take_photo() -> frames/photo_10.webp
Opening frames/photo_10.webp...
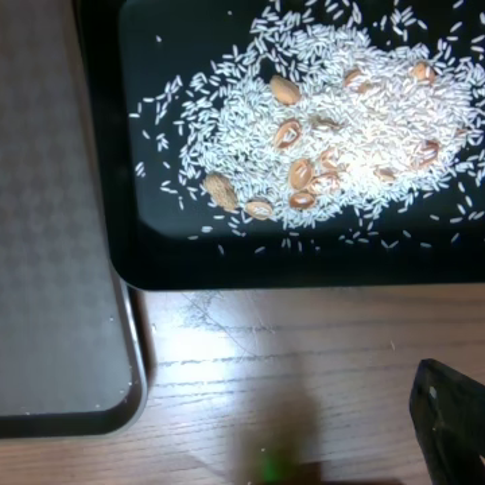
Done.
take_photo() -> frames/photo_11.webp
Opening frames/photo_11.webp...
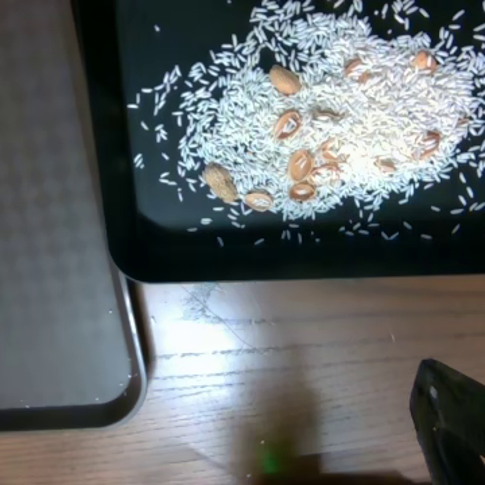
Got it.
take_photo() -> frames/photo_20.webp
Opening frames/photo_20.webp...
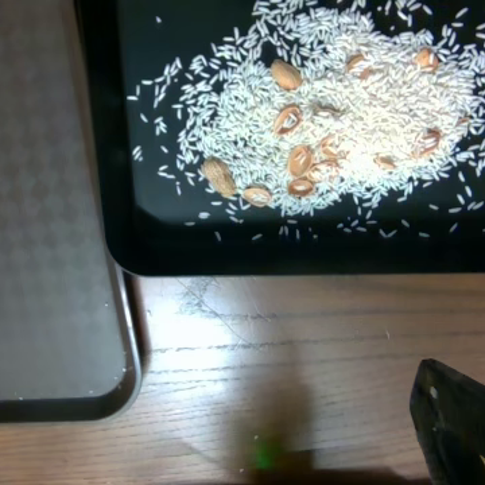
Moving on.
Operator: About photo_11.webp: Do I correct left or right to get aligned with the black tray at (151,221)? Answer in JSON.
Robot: {"result": "left"}
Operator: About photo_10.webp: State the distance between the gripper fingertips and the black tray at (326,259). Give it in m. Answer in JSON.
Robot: {"result_m": 0.214}
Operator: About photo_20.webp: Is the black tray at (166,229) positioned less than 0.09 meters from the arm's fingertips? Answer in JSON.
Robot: {"result": false}
